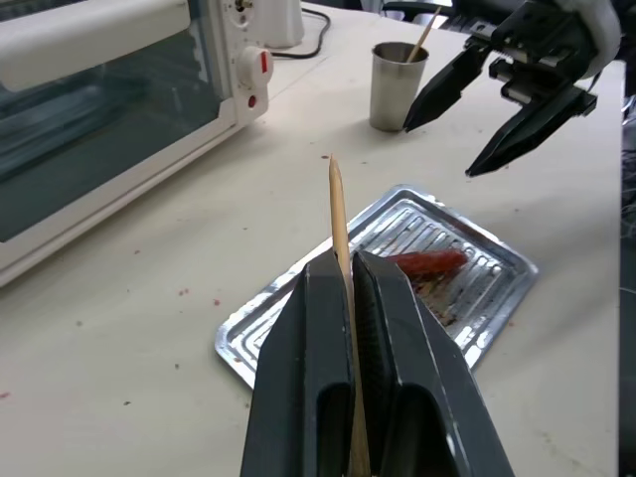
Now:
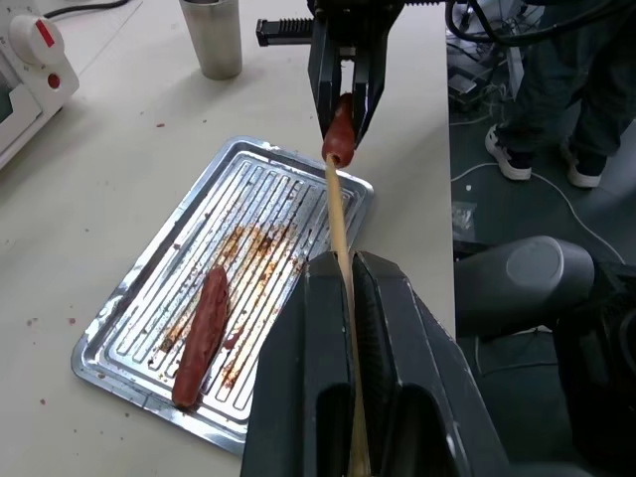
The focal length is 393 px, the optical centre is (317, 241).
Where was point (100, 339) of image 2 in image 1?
[242, 327]
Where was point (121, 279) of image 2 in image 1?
[274, 279]
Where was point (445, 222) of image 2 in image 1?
[610, 321]
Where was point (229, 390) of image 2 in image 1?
hidden
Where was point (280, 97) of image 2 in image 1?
[442, 159]
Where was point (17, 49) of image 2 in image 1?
[240, 69]
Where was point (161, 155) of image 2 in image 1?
[323, 182]
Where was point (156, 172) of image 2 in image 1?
[317, 195]
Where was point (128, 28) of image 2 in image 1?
[311, 75]
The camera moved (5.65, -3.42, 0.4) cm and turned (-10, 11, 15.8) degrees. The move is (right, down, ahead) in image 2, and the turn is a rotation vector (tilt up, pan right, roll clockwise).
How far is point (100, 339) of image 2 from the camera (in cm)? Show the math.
In image 1: (242, 327)
Lens distortion: small
Corrected for the turn = (242, 327) rotated by (10, -11, -15.8) degrees = (182, 288)
Parallax in x = 182 - 100 = 82 px
Pixels from centre = 182 - 317 = -135 px
Depth = (focal length × move right - pixels from centre × move ahead) / parallax = (393 × 5.65 - (-135) × 0.4) / 82 = (2220.45 - (-54)) / 82 = 2274.45 / 82 = 27.7 cm
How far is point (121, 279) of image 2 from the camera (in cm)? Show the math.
In image 1: (274, 279)
Lens distortion: small
Corrected for the turn = (274, 279) rotated by (10, -11, -15.8) degrees = (199, 232)
Parallax in x = 199 - 121 = 78 px
Pixels from centre = 199 - 317 = -118 px
Depth = (focal length × move right - pixels from centre × move ahead) / parallax = (393 × 5.65 - (-118) × 0.4) / 78 = (2220.45 - (-47.2)) / 78 = 2267.65 / 78 = 29.1 cm
